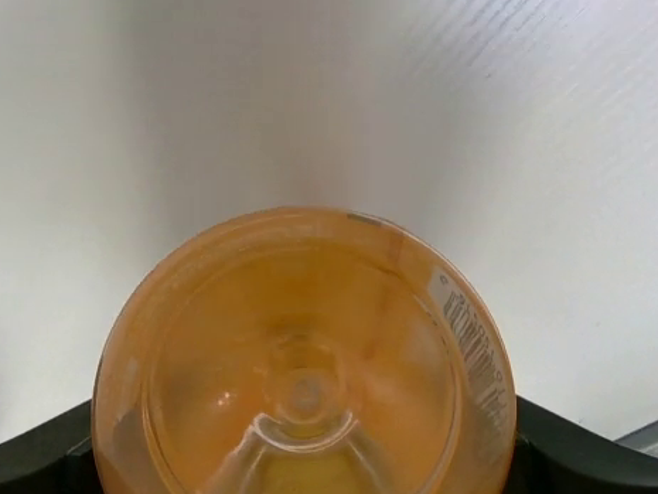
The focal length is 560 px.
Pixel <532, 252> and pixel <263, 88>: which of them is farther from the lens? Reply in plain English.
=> Looking at pixel <532, 252> and pixel <263, 88>, the one further back is pixel <532, 252>.
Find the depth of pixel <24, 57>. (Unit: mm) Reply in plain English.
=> Pixel <24, 57> sits 151 mm from the camera.
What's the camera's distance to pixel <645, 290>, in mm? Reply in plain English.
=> The depth at pixel <645, 290> is 216 mm.
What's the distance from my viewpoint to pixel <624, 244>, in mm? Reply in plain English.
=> By my estimate, pixel <624, 244> is 200 mm from the camera.
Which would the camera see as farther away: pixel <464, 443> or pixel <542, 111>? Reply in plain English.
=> Looking at pixel <464, 443> and pixel <542, 111>, the one further back is pixel <542, 111>.
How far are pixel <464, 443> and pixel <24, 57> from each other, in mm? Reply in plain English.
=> The actual distance between pixel <464, 443> and pixel <24, 57> is close to 148 mm.
